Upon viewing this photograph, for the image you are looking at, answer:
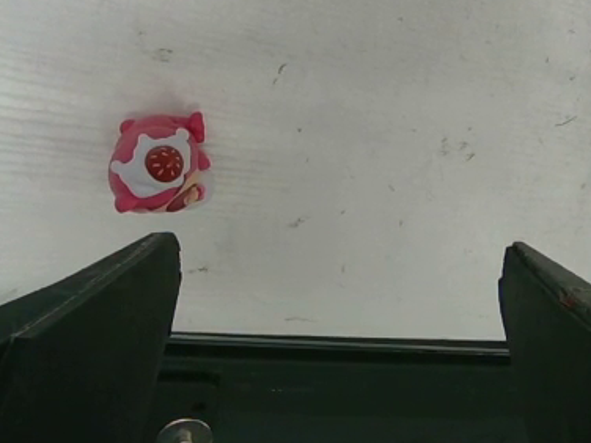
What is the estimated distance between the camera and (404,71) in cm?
29.7

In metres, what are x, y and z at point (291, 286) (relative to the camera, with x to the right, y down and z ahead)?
(-0.001, 0.034, 0.330)

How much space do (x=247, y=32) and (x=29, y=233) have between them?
132 millimetres

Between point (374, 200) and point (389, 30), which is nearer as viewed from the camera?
point (389, 30)

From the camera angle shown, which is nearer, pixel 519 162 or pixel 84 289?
pixel 84 289

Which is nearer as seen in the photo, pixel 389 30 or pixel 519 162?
pixel 389 30

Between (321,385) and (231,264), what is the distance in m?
0.096

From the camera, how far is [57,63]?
0.859ft

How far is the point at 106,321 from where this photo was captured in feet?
0.367

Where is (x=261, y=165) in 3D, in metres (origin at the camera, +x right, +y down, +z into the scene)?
(-0.016, -0.027, 0.300)

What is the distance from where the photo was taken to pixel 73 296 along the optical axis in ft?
0.349

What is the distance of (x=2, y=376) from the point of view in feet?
0.268

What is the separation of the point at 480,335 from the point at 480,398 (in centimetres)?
4.8

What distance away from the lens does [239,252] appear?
0.316m

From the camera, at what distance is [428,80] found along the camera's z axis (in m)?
0.302

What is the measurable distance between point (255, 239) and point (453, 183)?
110mm

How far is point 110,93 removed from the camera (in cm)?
27.1

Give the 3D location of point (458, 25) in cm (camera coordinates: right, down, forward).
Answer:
(8.0, -9.7, 29.4)

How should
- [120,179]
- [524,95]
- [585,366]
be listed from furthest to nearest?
[524,95] > [120,179] > [585,366]

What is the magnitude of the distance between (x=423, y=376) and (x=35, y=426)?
31.5 centimetres

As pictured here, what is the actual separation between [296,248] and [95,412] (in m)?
0.217

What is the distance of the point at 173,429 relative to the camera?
13.40 inches

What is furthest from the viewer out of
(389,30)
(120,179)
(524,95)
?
(524,95)
